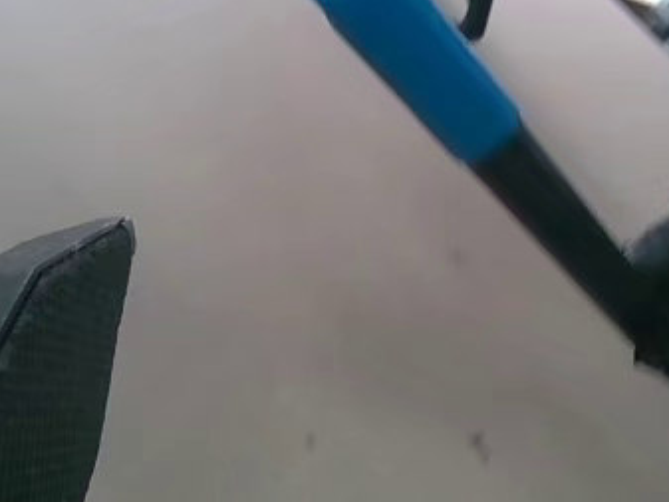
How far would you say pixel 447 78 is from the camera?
123mm

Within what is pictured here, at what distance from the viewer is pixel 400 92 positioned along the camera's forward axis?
0.411 feet

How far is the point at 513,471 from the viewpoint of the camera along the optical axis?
203 mm

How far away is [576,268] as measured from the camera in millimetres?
151

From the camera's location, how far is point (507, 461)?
0.671 feet

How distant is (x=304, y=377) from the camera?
7.31 inches

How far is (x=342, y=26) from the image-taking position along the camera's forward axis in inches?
4.63

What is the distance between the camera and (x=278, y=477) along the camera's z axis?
16.4cm

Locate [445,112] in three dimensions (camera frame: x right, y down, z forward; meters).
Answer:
(0.018, -0.022, 0.127)

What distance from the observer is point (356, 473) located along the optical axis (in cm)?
17.6
